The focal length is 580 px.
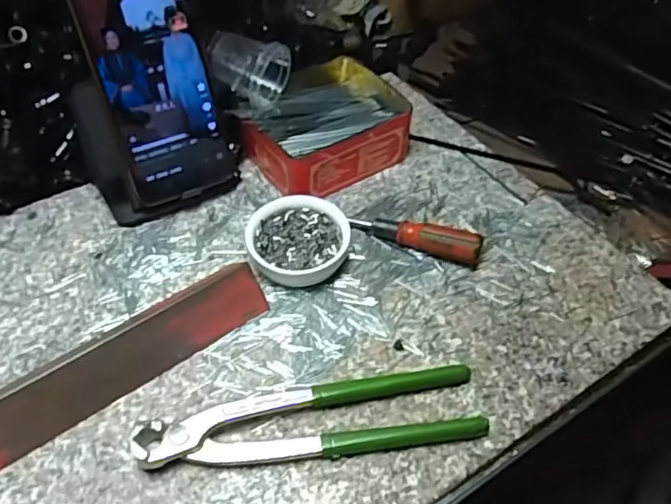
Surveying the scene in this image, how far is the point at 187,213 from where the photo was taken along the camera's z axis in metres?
0.463

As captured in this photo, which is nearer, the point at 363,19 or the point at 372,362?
the point at 372,362

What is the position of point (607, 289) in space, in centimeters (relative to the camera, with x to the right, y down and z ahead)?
(19.6, 2.7, 42.2)

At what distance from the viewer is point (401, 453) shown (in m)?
0.336

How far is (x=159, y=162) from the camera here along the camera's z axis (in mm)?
433

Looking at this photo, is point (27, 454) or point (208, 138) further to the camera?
point (208, 138)

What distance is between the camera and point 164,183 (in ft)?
1.438

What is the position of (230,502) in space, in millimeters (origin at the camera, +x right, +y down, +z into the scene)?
(-58, 138, 314)

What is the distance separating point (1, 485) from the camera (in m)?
0.316

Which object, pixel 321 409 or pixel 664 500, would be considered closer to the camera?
pixel 321 409

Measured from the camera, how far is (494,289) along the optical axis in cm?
42.0

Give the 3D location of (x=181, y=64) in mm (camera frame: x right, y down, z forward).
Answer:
(-109, -132, 418)

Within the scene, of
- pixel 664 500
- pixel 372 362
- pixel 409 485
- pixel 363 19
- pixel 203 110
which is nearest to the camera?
pixel 409 485

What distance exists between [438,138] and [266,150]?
0.539 feet

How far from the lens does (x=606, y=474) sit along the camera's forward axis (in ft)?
2.669

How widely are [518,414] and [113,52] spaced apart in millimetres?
350

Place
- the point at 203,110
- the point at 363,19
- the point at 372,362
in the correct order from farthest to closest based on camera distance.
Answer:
1. the point at 363,19
2. the point at 203,110
3. the point at 372,362

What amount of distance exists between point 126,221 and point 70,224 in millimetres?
44

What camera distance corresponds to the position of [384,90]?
20.07 inches

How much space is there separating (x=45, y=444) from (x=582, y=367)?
335 millimetres

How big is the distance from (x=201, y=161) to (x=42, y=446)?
0.225m

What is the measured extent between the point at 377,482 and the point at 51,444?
19.0 centimetres

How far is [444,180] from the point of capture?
19.59 inches
